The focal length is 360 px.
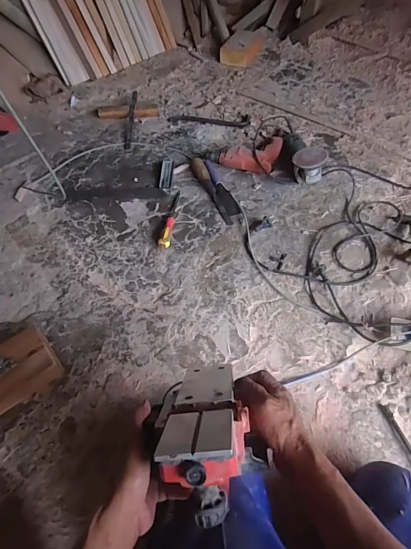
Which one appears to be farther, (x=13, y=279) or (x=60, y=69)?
(x=60, y=69)

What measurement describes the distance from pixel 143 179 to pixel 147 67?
30.44 inches

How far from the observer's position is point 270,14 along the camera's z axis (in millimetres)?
1719

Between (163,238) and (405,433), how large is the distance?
2.324 feet

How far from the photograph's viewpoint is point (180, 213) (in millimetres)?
1078

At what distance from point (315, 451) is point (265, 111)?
4.136 ft

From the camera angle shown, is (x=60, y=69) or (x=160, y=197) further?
(x=60, y=69)

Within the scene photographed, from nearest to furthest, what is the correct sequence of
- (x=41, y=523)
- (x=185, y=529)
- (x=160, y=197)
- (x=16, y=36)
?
(x=185, y=529)
(x=41, y=523)
(x=160, y=197)
(x=16, y=36)

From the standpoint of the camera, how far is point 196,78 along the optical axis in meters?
1.55

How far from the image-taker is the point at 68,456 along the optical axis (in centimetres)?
70.9

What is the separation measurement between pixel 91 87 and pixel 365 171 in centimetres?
118.9

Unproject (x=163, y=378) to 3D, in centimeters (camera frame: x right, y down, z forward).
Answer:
(-9.0, 22.4, 78.4)

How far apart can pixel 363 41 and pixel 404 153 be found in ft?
2.38

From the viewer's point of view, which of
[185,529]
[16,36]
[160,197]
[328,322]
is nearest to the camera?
[185,529]

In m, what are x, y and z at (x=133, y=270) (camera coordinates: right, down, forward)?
(-0.193, -0.010, 0.976)

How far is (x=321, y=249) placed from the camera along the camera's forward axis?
96.4cm

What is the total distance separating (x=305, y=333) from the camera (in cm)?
83.4

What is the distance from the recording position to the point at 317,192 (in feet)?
3.58

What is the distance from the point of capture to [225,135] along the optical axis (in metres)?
1.30

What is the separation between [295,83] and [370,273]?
957 mm

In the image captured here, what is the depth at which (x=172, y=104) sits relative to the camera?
4.707ft

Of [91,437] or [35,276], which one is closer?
[91,437]

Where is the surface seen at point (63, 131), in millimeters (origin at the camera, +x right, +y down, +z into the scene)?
(-541, -545, 1380)
